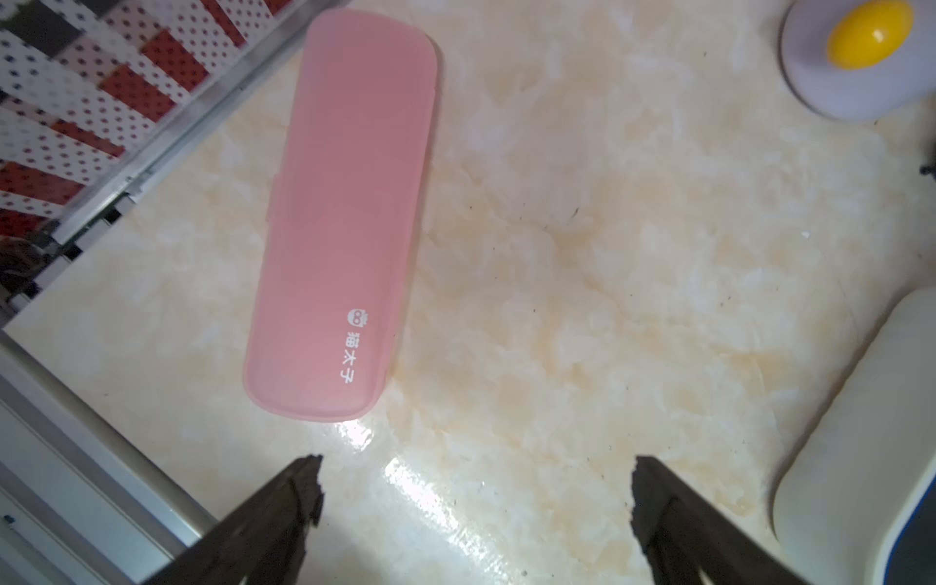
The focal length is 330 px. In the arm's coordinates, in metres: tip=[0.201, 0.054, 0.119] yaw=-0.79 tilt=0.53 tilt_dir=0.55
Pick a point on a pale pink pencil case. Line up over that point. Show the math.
Pale pink pencil case: at (346, 185)
Spot straight below the gripper: (448, 385)
Gap right in the image: about -0.058 m
Gap up in the image: about 0.109 m
Image right, in the arm's axes = (cos(yaw), sin(yaw)) = (cos(-0.79), sin(-0.79)) = (0.704, -0.710)
Image up, in the arm's axes = (-sin(yaw), cos(yaw)) = (0.710, 0.704)
Move = gap right * image right + gap up * image up = -0.058 * (0.704, -0.710) + 0.109 * (0.710, 0.704) = (0.037, 0.118) m
Goal = tip + move = (0.201, 0.054) + (0.037, 0.118) = (0.238, 0.172) m
Length of the move = sqrt(0.037^2 + 0.118^2) = 0.124 m
Lined up before moving (within 0.02 m)? 0.124 >= 0.02, so no
